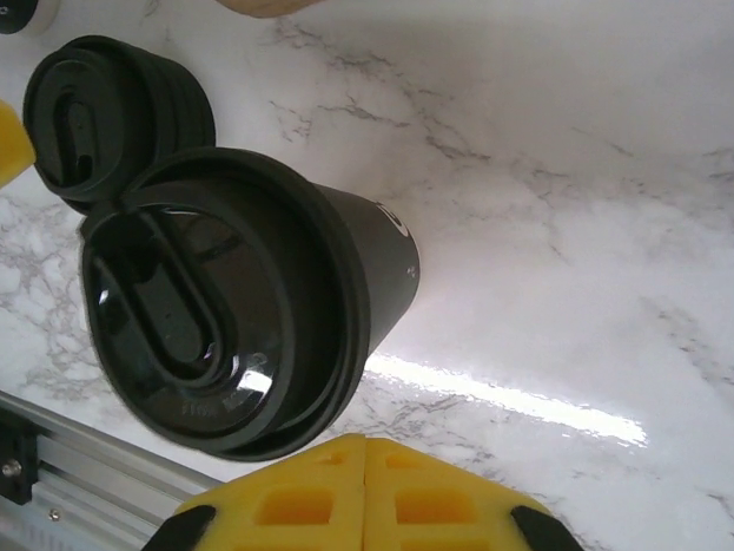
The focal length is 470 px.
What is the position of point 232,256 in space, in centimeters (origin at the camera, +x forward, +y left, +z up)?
(10.8, 3.1, 0.4)

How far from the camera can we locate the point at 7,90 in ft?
1.01

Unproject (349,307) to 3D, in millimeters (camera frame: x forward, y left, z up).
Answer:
(117, 4, -8)

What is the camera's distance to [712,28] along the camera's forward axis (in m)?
0.17

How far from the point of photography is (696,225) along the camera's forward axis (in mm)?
175

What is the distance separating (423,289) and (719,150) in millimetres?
125

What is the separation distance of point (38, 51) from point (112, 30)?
66 millimetres

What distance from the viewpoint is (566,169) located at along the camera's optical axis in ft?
0.62

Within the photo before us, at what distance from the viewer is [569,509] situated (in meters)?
0.21

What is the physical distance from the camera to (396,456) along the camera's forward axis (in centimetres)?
8.0

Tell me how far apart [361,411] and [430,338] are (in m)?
0.06

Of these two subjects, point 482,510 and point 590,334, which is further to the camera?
point 590,334

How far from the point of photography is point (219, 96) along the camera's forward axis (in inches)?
9.66

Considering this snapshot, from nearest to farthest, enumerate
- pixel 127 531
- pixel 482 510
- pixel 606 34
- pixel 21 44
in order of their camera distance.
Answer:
pixel 482 510
pixel 606 34
pixel 21 44
pixel 127 531

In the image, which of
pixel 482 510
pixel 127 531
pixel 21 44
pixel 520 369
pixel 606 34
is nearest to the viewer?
pixel 482 510

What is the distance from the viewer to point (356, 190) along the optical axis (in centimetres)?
22.4

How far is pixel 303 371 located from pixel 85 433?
30.3cm

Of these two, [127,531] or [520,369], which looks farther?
[127,531]

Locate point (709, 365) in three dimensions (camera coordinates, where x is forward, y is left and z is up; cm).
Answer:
(18.0, -13.4, -3.5)

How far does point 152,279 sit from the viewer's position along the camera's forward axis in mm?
116

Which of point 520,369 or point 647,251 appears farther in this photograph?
point 520,369

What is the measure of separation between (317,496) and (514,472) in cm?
17.4

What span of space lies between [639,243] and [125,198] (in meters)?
0.18
